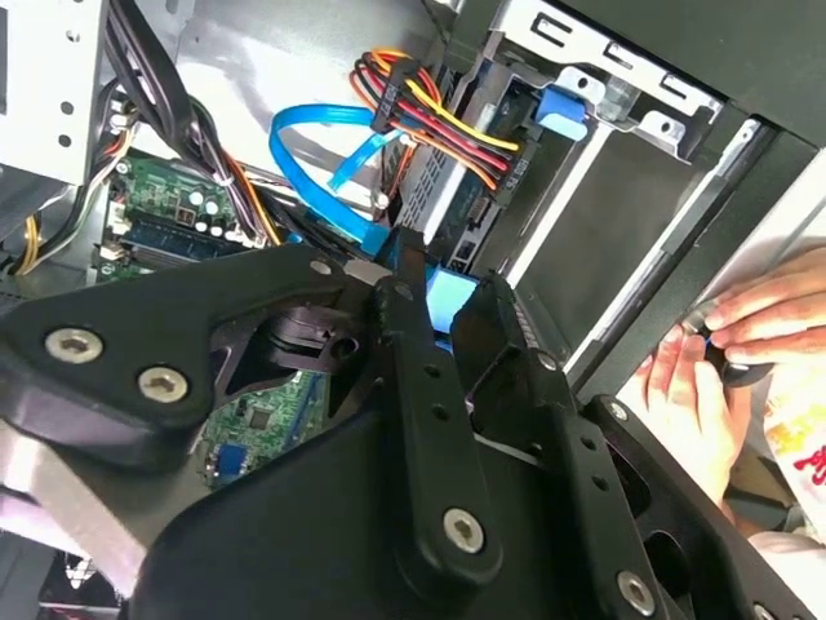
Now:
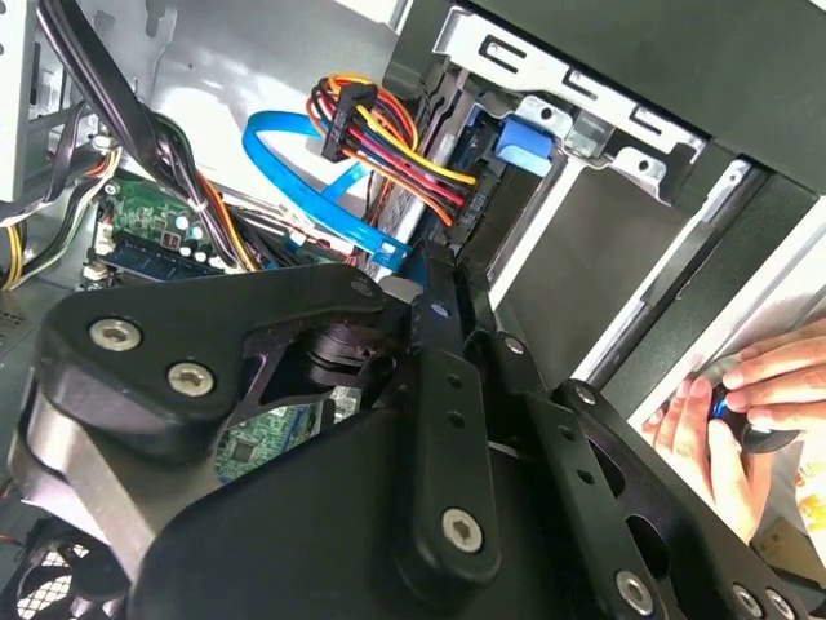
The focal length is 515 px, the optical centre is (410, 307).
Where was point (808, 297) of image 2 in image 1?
[782, 241]
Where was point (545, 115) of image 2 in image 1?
[581, 84]
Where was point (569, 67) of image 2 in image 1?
[610, 40]
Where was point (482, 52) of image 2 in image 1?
[533, 28]
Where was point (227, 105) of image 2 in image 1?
[235, 79]
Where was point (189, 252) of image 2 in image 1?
[204, 227]
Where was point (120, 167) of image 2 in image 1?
[131, 145]
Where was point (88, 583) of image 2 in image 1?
hidden
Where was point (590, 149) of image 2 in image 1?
[615, 113]
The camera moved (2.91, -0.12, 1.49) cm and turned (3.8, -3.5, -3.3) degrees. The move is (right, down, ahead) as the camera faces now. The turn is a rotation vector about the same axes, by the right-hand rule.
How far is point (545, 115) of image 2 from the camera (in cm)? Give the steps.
Match in image 1: (581, 84)
Lens distortion: small
With the camera's turn undone = (581, 84) rotated by (-3.8, 3.5, 3.3) degrees = (623, 130)
Shift in x = 623 − 545 = 78 px
Pixels from centre = 623 − 410 = 213 px
Depth = (focal length × move right − pixels from centre × move ahead) ÷ shift = (515 × 2.91 − 213 × 1.49) ÷ 78 = (1498.65 − 317.37) ÷ 78 = 1181.28 ÷ 78 = 15.1 cm
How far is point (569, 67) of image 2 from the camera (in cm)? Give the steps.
Match in image 1: (610, 40)
Lens distortion: small
With the camera's turn undone = (610, 40) rotated by (-3.8, 3.5, 3.3) degrees = (654, 88)
Shift in x = 654 − 569 = 85 px
Pixels from centre = 654 − 410 = 244 px
Depth = (focal length × move right − pixels from centre × move ahead) ÷ shift = (515 × 2.91 − 244 × 1.49) ÷ 85 = (1498.65 − 363.56) ÷ 85 = 1135.09 ÷ 85 = 13.4 cm
